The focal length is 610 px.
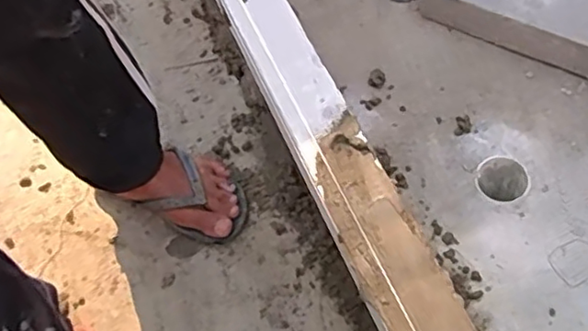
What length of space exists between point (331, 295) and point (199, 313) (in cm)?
17.8

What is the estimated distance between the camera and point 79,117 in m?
0.78

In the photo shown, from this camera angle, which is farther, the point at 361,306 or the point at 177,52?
the point at 177,52

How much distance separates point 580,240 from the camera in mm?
792

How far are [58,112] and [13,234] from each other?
29.3 cm

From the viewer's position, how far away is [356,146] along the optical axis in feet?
2.24

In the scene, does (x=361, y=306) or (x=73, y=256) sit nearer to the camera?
(x=361, y=306)

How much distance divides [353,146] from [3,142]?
655mm

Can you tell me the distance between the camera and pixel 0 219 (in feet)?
3.27

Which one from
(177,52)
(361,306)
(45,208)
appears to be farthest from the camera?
(177,52)

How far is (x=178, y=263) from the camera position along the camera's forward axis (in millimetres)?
904

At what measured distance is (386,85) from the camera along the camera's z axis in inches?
39.08

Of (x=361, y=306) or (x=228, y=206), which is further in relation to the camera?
(x=228, y=206)

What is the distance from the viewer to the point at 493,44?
99.2cm

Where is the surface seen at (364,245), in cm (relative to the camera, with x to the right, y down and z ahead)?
(7.2, 8.2, 62.1)

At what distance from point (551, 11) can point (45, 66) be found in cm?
71.1

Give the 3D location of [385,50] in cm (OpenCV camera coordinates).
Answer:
(15.6, -19.4, 102.9)

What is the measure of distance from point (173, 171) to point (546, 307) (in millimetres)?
550

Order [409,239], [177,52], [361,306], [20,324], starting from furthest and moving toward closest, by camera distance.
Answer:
[177,52]
[361,306]
[20,324]
[409,239]

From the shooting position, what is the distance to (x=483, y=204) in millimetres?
843

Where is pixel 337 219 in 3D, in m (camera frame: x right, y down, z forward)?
(0.047, 0.057, 0.645)

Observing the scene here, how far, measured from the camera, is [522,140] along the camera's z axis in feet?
2.94

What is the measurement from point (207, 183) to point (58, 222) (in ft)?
0.76
